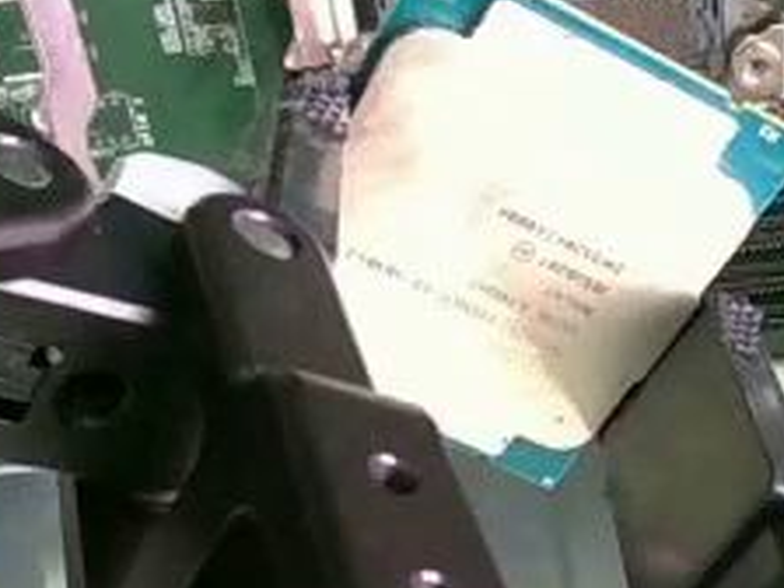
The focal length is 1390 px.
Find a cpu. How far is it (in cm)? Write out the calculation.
Position in the image: (554, 225)
Edges: (349, 133), (687, 317)
Size in pixels = √((687 - 349)² + (317 - 133)²) = 385 px
True size ≈ 4.3 cm
Depth = focal length · true size / size in pixels = 1390 · 4.3 / 385 = 15.5 cm
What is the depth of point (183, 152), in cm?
25.8
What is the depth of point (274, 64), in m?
0.248
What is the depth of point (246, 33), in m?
0.245
